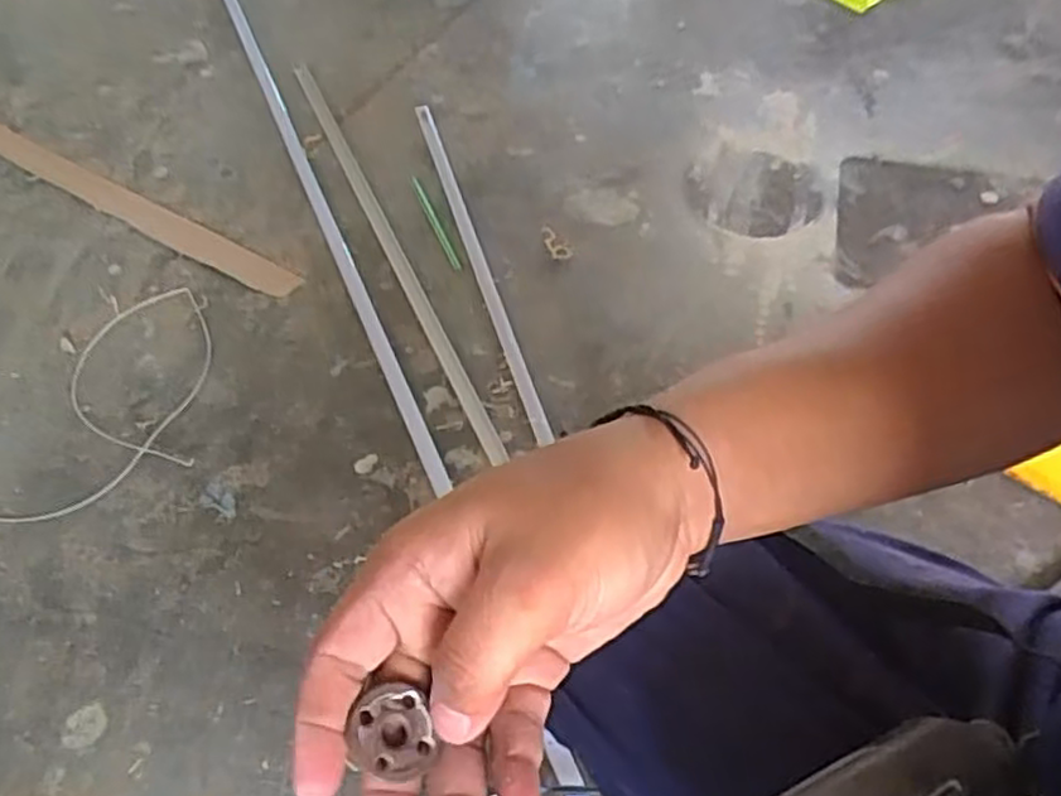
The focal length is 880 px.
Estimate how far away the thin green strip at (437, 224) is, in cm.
106.5
